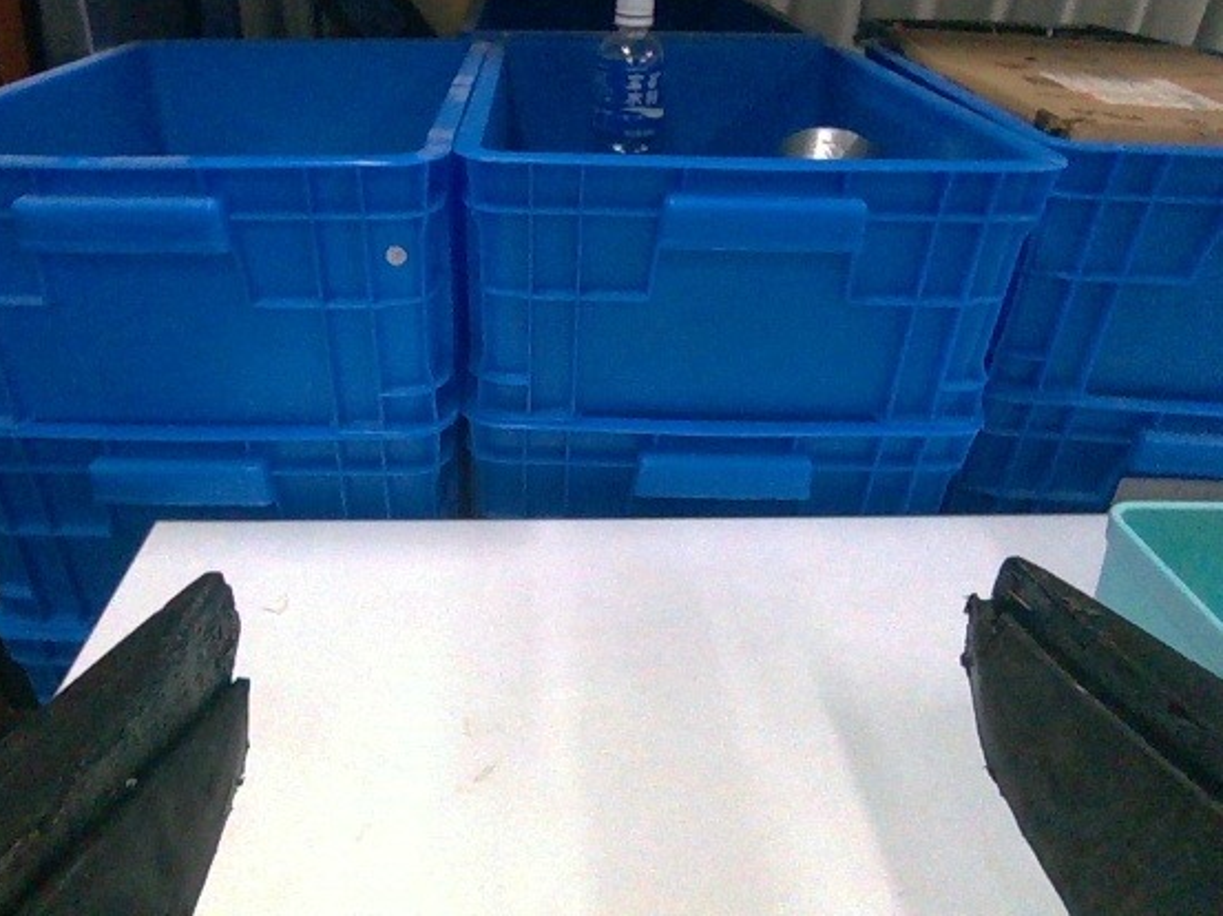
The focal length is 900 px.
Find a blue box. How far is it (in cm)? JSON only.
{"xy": [708, 275], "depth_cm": 47.7}
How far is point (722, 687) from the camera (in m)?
0.418
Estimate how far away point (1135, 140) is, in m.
0.508
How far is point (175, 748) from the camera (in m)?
0.085
